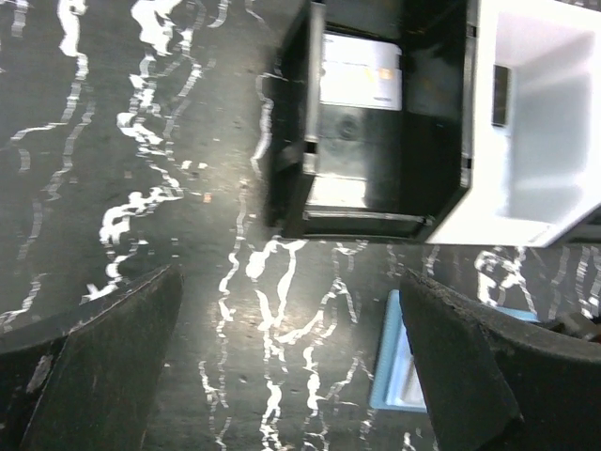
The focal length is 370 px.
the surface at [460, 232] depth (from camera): 11in
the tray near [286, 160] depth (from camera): 10in
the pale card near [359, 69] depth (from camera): 12in
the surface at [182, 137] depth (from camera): 11in
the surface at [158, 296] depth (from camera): 5in
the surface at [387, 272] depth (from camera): 13in
